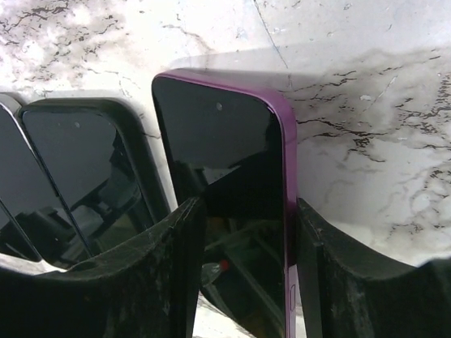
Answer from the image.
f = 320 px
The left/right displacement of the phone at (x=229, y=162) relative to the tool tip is 0.7 cm to the left.
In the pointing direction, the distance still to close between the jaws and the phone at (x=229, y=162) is 0.5 cm.
